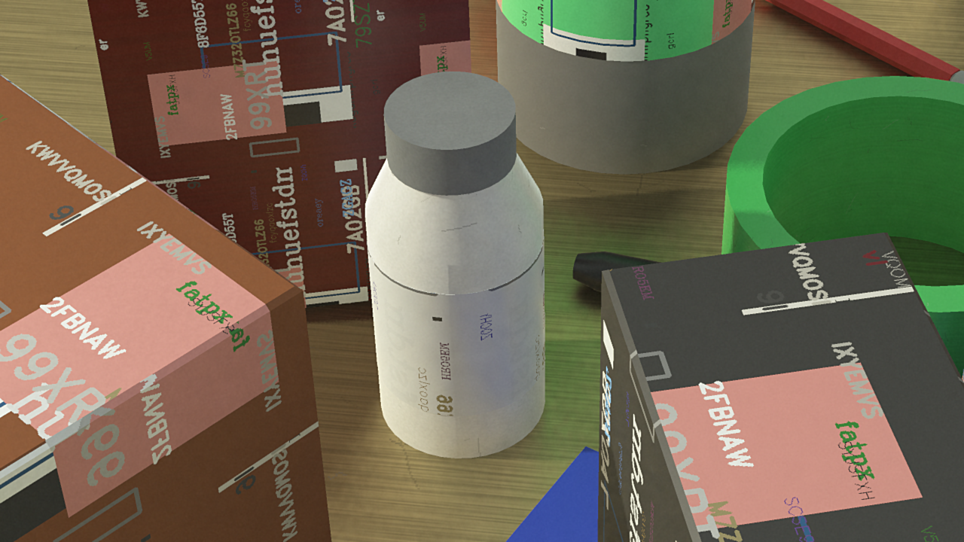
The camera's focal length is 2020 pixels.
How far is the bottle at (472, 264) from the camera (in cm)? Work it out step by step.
Actual span ~ 4.1 cm
Edge pixels: (369, 266), (544, 263)
Span in pixels = sqrt((544 - 369)**2 + (266 - 263)**2) = 175 px
Distance = focal length * actual span / span in pixels = 2020 * 4.1 / 175 = 47.3 cm
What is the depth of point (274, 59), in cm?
49.2
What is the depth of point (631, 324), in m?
0.259
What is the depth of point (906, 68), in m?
0.617
